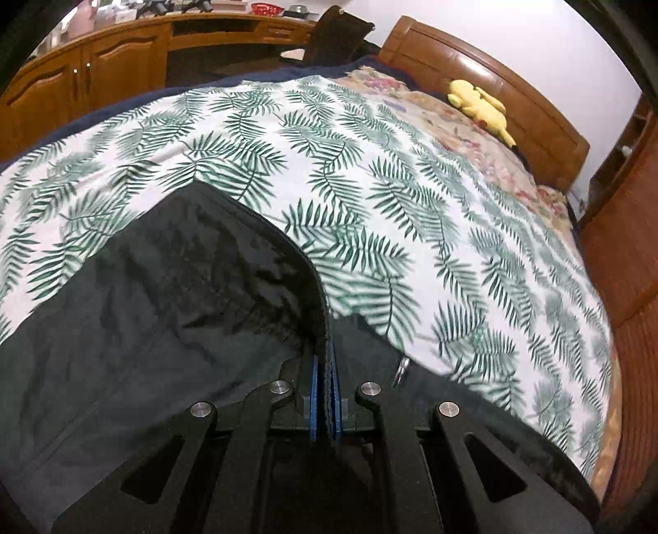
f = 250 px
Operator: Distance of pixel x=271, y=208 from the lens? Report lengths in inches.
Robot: 10.0 inches
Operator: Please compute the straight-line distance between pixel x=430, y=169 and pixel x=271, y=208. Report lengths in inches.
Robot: 14.3 inches
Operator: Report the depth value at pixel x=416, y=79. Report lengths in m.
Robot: 1.089 meters
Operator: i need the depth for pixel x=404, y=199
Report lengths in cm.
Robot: 34.5 centimeters
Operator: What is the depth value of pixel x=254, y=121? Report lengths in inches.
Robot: 14.2 inches
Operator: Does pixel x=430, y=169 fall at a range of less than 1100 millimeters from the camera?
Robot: yep
